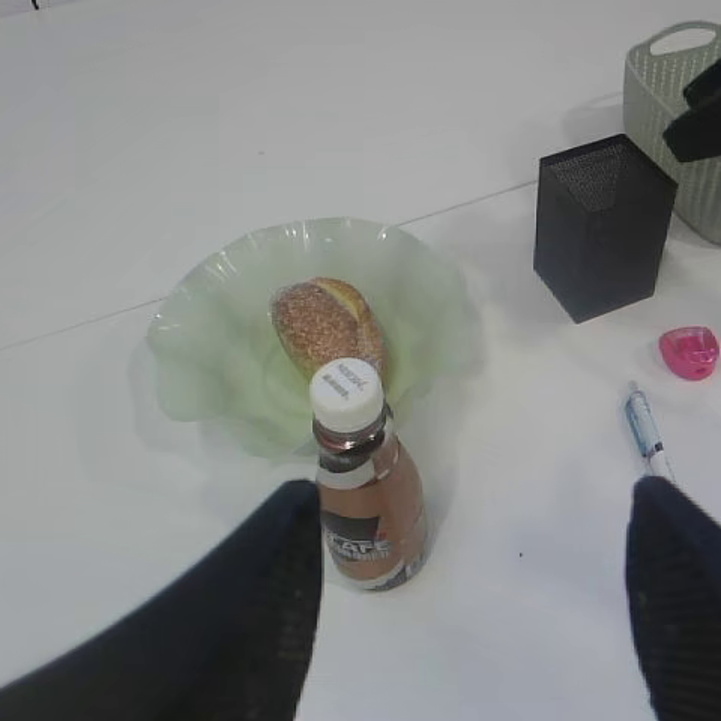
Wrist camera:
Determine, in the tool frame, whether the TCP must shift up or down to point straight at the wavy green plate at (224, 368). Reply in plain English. For pointing at the wavy green plate at (224, 368), the required vertical shift in the gripper's own frame is down.
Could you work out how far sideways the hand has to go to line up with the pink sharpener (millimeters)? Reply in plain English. Compared with the fingertips, the pink sharpener sits off to the side by 158 millimeters to the right.
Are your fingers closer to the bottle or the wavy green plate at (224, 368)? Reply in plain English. Out of the bottle and the wavy green plate, the TCP is closer to the bottle.
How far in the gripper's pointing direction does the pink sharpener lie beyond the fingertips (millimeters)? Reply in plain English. Along the gripper's pointing direction, the pink sharpener lies ahead of the fingertips by 390 millimeters.
